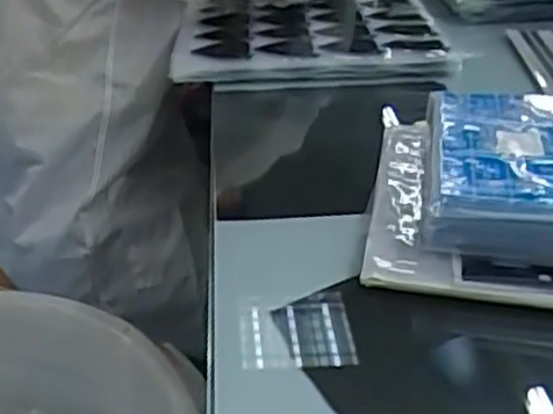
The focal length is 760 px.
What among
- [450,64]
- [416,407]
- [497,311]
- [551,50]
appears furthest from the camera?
[416,407]

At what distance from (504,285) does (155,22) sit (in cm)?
57.3

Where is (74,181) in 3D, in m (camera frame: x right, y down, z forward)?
(-0.243, -0.031, 0.896)

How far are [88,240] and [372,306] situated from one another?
0.51 meters

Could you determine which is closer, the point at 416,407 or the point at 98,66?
the point at 98,66

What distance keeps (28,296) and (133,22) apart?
348mm

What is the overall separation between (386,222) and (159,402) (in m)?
0.34

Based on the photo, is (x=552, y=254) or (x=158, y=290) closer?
(x=552, y=254)

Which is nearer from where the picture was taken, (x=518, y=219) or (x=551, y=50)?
(x=518, y=219)

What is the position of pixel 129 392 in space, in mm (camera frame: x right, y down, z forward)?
(-152, 191, 773)

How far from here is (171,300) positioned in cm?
97.5

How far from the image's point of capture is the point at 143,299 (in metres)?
0.97

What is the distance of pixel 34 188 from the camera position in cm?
91.4

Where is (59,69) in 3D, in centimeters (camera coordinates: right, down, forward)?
(-26.3, -16.8, 89.9)

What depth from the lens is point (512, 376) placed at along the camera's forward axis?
5.099 ft

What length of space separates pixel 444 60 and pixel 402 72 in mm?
45

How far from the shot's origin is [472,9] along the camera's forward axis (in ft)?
3.14

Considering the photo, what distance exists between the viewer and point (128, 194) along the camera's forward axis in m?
0.98

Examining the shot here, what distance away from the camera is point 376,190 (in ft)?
1.88

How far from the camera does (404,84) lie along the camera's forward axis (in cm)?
83.0

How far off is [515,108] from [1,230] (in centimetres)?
66.5

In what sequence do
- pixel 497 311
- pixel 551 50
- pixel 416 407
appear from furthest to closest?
pixel 416 407
pixel 551 50
pixel 497 311

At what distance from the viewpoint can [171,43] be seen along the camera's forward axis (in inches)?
33.45
